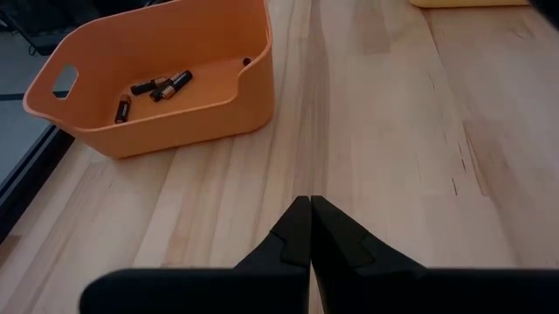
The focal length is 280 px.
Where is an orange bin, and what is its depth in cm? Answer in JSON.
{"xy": [218, 104], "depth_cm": 22.7}
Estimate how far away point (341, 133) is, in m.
0.25
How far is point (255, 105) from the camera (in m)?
0.24
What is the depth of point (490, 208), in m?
0.19
